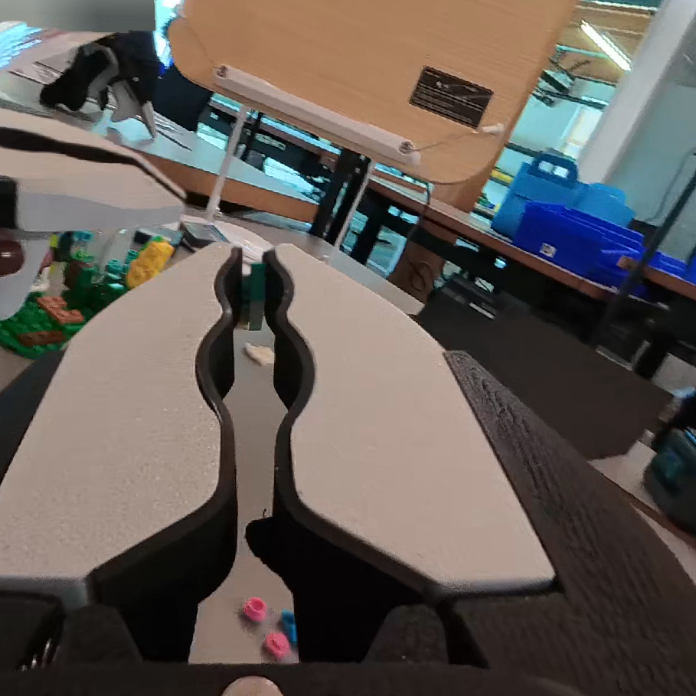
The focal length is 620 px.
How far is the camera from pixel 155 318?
0.322ft

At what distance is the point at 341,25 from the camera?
1.885ft

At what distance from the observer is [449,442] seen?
84 millimetres

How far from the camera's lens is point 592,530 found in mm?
76

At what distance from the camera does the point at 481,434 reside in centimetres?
8.6

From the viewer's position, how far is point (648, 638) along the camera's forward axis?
6.7 cm

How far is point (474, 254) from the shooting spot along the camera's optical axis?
210.4 cm

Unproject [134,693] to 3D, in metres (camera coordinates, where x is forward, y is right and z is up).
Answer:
(0.052, -0.018, -0.028)

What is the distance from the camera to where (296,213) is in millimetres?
901

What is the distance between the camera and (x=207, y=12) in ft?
1.863
